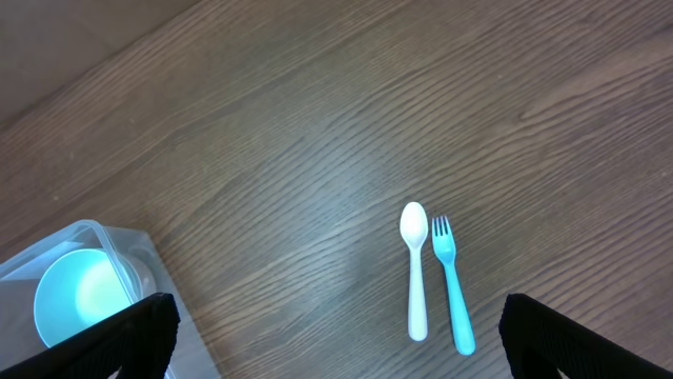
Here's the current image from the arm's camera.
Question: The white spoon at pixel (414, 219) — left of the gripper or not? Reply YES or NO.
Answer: NO

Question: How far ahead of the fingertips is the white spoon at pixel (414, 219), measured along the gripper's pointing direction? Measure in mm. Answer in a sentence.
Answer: In the gripper's forward direction, the gap from the tips to the white spoon at pixel (414, 219) measures 282 mm.

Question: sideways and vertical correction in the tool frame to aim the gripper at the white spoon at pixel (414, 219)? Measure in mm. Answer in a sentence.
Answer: To center the white spoon at pixel (414, 219) on the tool axis, the gripper moves 94 mm to the right and 130 mm down.

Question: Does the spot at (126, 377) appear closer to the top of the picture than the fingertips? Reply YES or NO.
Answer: NO.

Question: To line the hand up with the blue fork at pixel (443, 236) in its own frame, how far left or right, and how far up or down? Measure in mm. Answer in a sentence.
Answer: The in-plane displacement from the gripper axis to the blue fork at pixel (443, 236) amounts to 128 mm to the right and 147 mm down.

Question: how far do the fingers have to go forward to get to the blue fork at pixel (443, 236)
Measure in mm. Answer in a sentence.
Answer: Moving straight along its axis, the tool tip reaches the level of the blue fork at pixel (443, 236) after 272 mm.

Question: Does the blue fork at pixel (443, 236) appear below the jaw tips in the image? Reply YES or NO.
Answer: NO.

